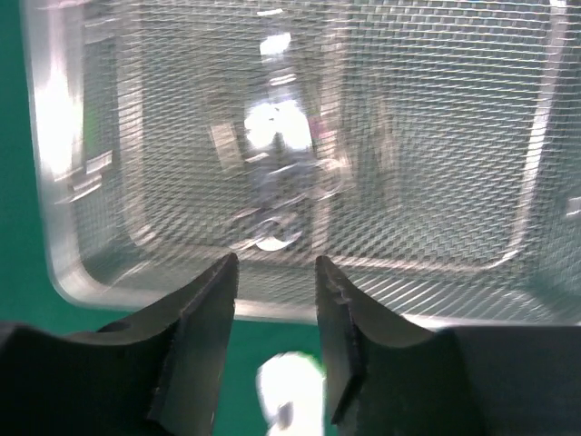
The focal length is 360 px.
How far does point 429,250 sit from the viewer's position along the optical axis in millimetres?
281

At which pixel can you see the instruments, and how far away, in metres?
(281, 204), 0.273 metres

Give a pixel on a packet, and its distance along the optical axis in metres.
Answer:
[290,400], 0.316 metres

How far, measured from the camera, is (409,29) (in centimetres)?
24.5

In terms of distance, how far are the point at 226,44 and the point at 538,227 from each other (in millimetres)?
272

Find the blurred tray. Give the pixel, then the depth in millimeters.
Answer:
(436,118), 258 millimeters

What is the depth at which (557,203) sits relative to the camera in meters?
0.267

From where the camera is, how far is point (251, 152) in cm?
26.5

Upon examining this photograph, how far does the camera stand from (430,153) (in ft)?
0.865

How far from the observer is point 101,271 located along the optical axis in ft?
0.826

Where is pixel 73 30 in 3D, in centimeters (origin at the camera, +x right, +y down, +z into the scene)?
(-15.4, -13.7, 25.0)

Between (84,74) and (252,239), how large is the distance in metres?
0.171

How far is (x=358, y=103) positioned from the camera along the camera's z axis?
0.256 metres

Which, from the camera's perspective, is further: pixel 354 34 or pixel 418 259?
pixel 418 259

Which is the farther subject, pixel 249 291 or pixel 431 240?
pixel 431 240

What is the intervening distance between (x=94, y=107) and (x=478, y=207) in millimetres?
297

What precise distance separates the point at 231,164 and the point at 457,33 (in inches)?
7.24

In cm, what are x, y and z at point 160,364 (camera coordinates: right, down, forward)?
(-2.2, 2.4, 6.1)

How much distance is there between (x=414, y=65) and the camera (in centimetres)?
25.0
